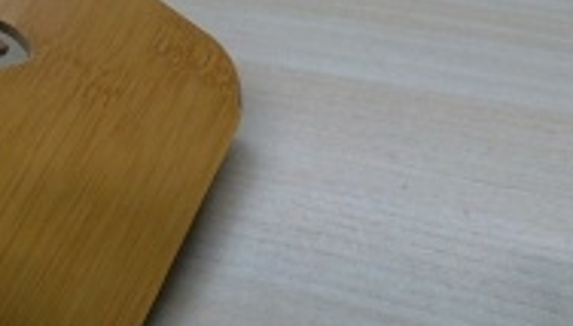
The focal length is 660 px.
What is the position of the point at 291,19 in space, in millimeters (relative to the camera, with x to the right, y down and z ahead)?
(0, -34, 161)

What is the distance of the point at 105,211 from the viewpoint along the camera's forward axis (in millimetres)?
97

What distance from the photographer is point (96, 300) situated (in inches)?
3.64

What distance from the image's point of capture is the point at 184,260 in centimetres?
12.5

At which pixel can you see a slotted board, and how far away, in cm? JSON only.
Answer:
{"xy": [65, 135], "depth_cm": 9.7}

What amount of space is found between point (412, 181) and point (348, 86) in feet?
0.09

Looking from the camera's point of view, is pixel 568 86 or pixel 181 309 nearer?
pixel 181 309

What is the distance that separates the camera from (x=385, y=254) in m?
0.12

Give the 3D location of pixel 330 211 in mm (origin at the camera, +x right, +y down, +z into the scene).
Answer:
(8, 10, 130)

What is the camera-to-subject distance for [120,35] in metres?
0.10

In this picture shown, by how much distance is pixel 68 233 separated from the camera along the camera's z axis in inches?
3.67

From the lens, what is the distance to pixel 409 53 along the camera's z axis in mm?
152

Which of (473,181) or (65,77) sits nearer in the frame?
(65,77)

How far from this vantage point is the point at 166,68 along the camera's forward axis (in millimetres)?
108

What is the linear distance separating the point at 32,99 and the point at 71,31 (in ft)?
0.04

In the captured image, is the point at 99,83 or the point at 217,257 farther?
the point at 217,257

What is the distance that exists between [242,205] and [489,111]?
0.05 metres
